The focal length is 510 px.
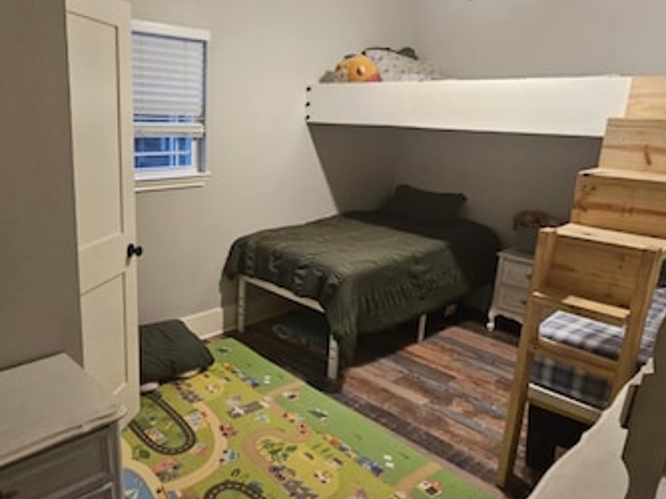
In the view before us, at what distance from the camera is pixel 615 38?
3703 millimetres

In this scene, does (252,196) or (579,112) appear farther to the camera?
(252,196)

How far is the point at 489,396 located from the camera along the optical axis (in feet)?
10.1

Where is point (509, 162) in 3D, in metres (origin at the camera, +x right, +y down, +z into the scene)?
(1.32, -0.68, 4.22)

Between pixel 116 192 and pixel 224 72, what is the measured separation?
57.3 inches

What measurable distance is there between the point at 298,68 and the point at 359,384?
2252mm

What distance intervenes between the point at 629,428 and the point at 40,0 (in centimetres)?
163

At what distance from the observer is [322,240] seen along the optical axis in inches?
141

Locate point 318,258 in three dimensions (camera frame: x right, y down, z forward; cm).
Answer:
(-12, 5, 316)

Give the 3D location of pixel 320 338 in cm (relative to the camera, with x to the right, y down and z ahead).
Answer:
(-12, 61, 355)

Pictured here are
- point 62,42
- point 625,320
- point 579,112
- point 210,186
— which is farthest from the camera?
point 210,186

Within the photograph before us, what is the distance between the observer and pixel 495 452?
2.60m

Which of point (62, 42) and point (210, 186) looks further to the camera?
point (210, 186)

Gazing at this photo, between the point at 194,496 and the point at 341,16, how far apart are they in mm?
3417

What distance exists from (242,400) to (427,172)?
2763 mm

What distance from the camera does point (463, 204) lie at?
447 cm

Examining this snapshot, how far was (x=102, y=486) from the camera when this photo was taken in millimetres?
1339

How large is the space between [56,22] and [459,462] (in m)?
2.40

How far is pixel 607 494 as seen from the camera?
117 cm

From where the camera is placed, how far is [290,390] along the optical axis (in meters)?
2.92

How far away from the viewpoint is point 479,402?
301cm

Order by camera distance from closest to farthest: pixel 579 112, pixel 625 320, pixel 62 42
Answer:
pixel 62 42, pixel 625 320, pixel 579 112

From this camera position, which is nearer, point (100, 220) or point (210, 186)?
point (100, 220)
